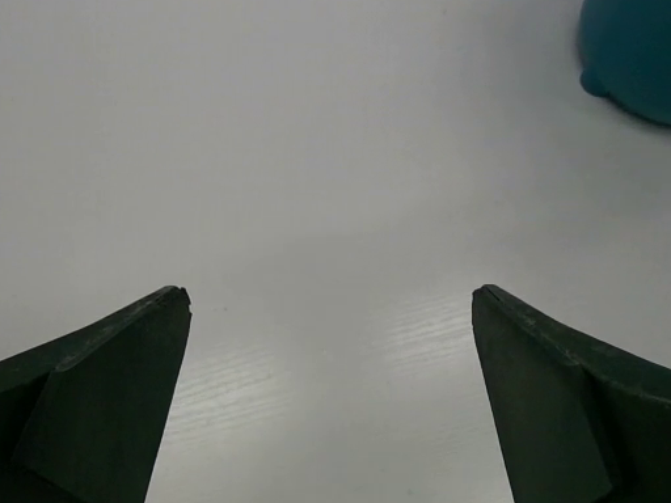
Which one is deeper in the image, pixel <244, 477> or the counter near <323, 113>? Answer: the counter near <323, 113>
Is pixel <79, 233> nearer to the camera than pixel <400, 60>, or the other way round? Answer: pixel <79, 233>
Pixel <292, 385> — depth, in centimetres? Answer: about 38.1 centimeters
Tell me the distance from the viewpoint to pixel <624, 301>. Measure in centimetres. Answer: about 42.5 centimeters
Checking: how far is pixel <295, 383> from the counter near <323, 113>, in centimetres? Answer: about 24.2 centimeters
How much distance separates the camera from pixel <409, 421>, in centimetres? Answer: about 37.9 centimeters
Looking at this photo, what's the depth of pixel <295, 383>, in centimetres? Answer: about 38.2 centimeters
